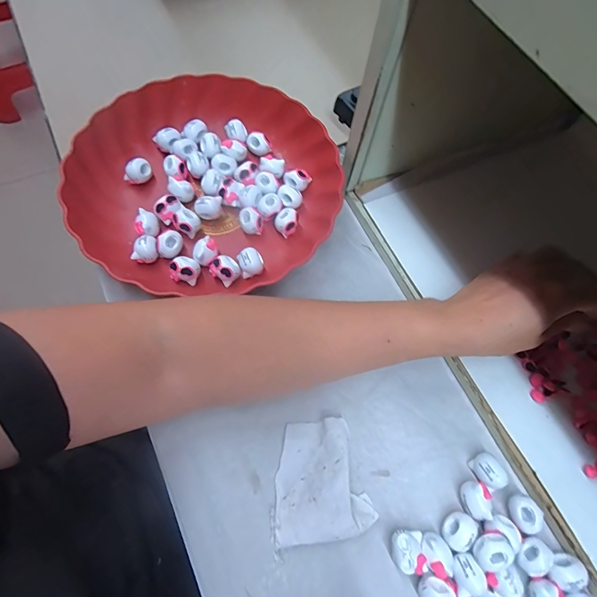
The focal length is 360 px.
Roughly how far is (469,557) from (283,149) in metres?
0.401

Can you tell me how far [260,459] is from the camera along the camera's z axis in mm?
282

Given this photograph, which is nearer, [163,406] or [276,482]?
[163,406]

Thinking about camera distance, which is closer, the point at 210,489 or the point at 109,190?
the point at 210,489

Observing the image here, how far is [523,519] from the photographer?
0.266 metres

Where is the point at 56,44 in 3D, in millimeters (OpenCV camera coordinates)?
(-727, -763, 1076)

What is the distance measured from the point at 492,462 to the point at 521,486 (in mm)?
30

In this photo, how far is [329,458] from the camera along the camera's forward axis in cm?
27.8

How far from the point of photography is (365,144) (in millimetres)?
319

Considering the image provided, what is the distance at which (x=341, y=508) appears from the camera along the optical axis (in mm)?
259

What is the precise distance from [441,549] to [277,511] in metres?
0.119

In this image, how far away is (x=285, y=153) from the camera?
1.291ft

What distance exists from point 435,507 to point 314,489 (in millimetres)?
96

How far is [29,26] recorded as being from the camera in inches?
38.21

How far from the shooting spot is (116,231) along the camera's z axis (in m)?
0.340

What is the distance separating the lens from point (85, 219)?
314 mm

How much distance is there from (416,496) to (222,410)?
167 mm

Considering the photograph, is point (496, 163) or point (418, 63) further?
point (496, 163)

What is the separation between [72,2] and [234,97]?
0.960 meters

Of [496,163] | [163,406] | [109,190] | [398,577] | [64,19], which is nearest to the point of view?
[163,406]

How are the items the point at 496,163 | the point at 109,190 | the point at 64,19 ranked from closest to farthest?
1. the point at 109,190
2. the point at 496,163
3. the point at 64,19

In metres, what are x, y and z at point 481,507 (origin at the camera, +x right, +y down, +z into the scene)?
(0.135, 0.154, 0.264)

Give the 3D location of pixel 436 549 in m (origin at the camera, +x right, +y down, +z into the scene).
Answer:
(0.097, 0.177, 0.252)
